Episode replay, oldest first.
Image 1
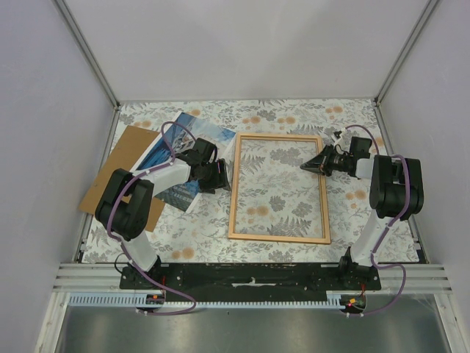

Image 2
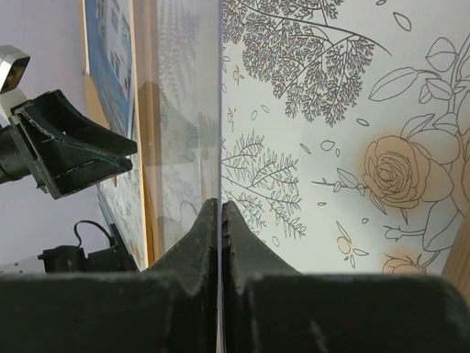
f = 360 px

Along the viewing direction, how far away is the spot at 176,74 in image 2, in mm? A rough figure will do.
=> 295mm
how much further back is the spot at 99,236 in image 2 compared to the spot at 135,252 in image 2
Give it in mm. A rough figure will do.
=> 227mm
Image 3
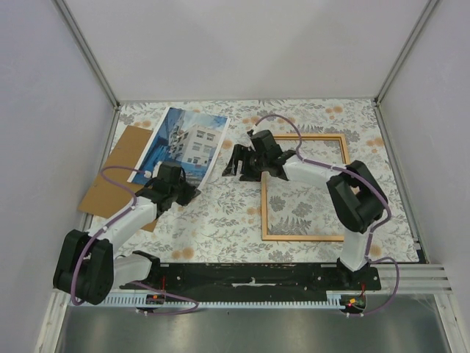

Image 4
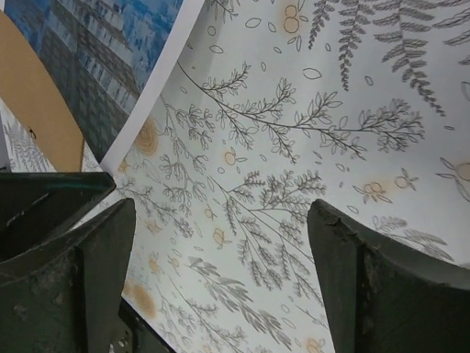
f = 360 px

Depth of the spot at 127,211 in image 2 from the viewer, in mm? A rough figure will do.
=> 612mm
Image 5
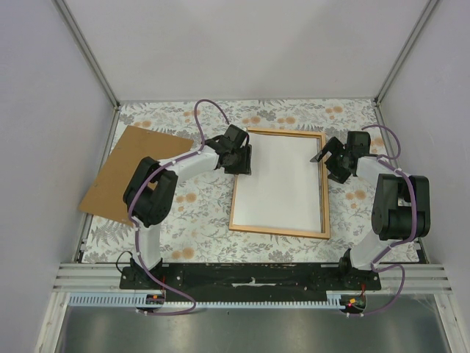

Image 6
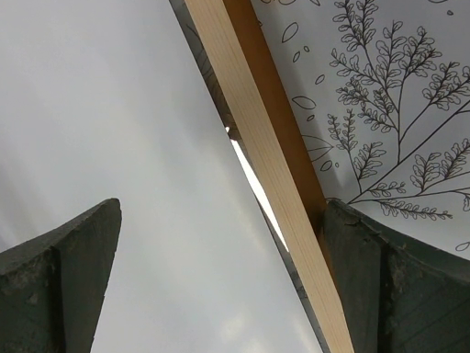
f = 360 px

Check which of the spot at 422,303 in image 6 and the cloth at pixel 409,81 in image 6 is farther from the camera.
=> the cloth at pixel 409,81 in image 6
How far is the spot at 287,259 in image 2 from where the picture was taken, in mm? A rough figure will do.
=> 201mm
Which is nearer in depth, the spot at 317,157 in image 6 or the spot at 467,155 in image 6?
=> the spot at 467,155 in image 6
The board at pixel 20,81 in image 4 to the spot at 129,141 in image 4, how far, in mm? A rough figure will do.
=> 291mm
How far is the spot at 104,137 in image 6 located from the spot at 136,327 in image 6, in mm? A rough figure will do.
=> 174mm
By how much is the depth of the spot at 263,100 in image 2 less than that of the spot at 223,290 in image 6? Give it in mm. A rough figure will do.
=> 30mm
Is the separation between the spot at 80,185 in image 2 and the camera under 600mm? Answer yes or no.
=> yes
